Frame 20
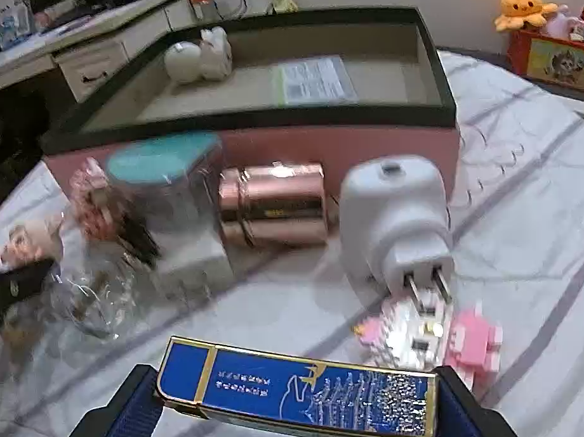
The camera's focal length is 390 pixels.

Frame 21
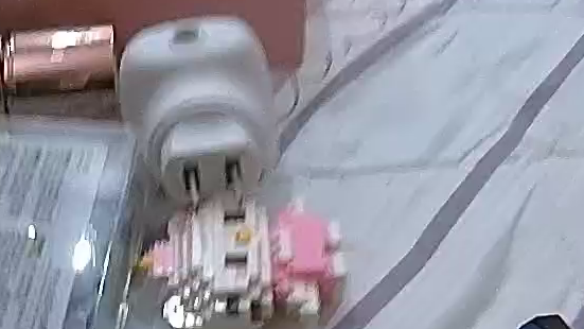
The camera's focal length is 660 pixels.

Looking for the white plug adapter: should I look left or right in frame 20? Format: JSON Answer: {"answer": "right"}
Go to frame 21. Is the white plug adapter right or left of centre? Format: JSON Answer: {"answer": "left"}
